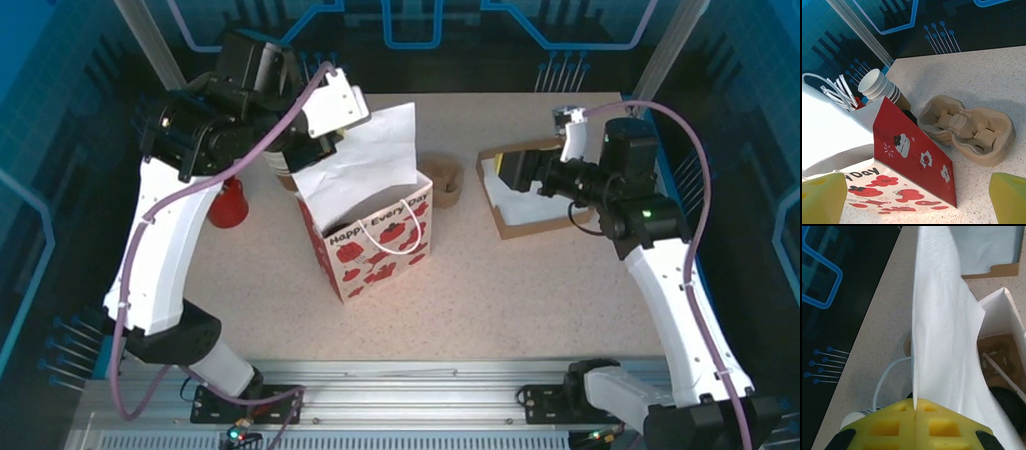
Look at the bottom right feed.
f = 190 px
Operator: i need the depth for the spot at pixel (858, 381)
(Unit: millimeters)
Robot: ~637 millimeters
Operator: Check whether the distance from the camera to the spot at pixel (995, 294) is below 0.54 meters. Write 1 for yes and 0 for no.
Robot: 1
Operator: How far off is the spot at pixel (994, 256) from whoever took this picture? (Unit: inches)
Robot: ~19.4 inches
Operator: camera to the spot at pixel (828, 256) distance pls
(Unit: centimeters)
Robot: ~52.8 centimeters
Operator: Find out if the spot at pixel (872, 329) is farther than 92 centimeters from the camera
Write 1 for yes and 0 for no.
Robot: 0
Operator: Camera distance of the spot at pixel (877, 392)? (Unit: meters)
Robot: ~0.586 meters
